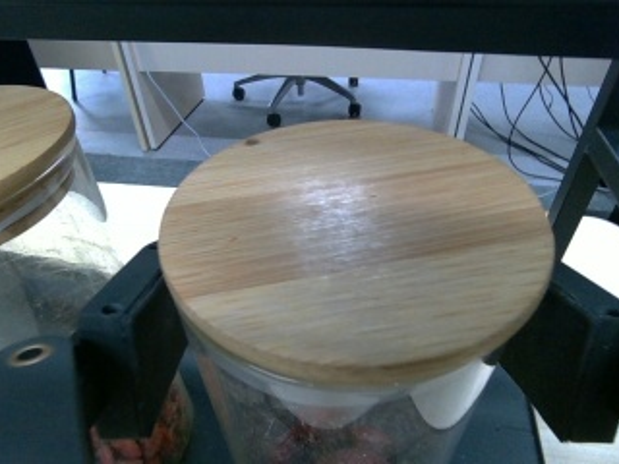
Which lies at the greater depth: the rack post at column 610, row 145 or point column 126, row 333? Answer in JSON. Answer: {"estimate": "rack post at column 610, row 145"}
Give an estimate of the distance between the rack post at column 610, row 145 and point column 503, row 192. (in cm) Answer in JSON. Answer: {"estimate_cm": 10.7}
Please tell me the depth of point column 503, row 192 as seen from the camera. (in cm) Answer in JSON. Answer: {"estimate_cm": 7.3}
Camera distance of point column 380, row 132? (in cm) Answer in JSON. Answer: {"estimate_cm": 8.9}
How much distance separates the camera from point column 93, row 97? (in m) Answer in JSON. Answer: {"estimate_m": 2.125}
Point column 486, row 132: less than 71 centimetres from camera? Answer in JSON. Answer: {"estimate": false}
